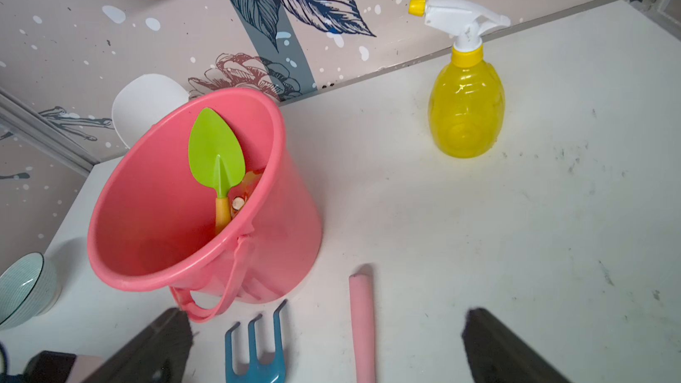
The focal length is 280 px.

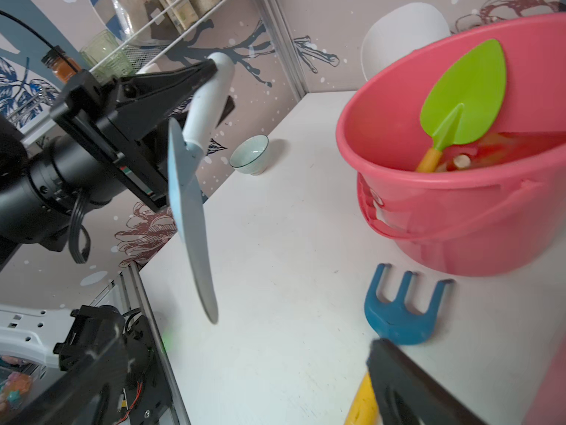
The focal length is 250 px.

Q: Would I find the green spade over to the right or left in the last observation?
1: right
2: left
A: 1: right
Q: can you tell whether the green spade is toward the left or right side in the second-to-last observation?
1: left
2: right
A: 1: left
